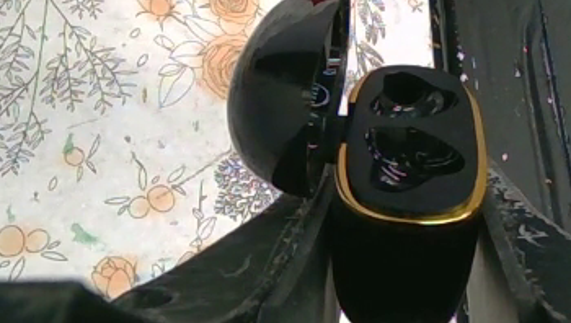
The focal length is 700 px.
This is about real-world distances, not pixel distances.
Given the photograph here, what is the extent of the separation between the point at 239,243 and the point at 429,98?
0.042m

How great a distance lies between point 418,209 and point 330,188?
21 millimetres

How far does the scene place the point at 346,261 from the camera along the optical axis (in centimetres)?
10.4

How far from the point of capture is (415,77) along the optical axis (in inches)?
4.72

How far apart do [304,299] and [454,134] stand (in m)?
0.036

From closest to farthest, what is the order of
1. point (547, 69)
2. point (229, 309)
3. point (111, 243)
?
1. point (229, 309)
2. point (111, 243)
3. point (547, 69)

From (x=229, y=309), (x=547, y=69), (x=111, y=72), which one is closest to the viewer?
(x=229, y=309)

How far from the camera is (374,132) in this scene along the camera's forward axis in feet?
0.359

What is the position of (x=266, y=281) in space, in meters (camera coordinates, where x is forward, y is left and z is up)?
(0.084, 0.002, -0.014)

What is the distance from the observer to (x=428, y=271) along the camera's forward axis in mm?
101

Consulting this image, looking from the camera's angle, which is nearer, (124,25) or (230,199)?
(230,199)

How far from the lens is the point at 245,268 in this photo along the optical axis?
3.48 inches

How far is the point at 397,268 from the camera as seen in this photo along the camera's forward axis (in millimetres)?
101

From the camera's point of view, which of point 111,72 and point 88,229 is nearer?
point 88,229

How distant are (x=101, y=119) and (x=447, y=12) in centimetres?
20.4

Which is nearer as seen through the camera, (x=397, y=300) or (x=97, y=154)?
(x=397, y=300)

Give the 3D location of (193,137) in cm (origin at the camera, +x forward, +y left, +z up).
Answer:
(34.7, 4.2, 1.2)

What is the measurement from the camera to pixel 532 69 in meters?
0.401

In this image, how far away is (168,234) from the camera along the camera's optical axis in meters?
0.329

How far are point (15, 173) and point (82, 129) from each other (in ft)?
0.107

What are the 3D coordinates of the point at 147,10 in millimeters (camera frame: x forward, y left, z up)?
(367, 68, 77)

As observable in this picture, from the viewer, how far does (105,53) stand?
35.4 cm
